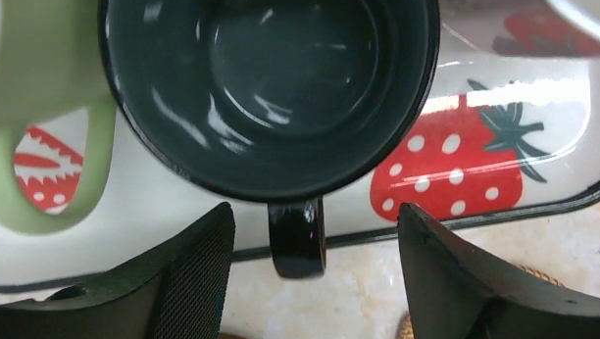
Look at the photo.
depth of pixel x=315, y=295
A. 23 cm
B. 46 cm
A. 23 cm
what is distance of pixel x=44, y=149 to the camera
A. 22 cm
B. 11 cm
A. 22 cm
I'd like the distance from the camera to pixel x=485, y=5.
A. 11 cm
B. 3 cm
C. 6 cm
A. 11 cm
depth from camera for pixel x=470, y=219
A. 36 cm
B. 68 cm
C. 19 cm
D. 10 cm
C. 19 cm
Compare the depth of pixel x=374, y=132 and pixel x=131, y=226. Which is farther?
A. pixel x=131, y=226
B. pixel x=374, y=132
A. pixel x=131, y=226
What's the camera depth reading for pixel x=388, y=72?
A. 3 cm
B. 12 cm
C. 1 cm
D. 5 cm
B. 12 cm
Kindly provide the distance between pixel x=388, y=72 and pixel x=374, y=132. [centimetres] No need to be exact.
2 cm
